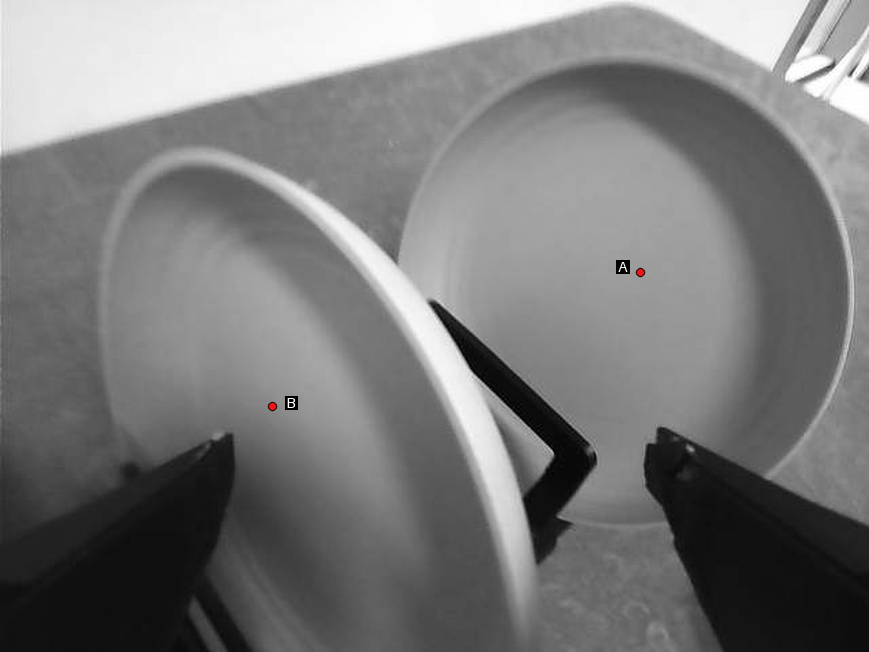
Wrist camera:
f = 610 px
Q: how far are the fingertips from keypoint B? 101 millimetres.
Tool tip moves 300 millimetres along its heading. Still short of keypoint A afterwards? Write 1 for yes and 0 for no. 0
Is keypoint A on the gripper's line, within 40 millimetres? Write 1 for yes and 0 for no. 0
